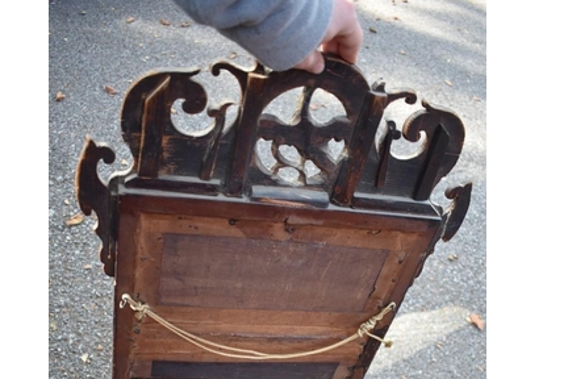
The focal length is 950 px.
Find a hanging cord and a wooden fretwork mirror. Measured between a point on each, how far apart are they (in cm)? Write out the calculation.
Hanging cord: at (246, 352), depth ≈ 148.5 cm
Wooden fretwork mirror: at (258, 274), depth ≈ 137.6 cm
Gap across the image ≈ 11.7 cm
Depth gap = 148.5 - 137.6 = 10.9 cm
Distance = sqrt(gap across the image^2 + depth gap^2) = sqrt(11.7^2 + 10.9^2) = 16.0 cm
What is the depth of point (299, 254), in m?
1.363
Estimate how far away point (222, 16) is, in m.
1.107
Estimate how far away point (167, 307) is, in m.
1.391
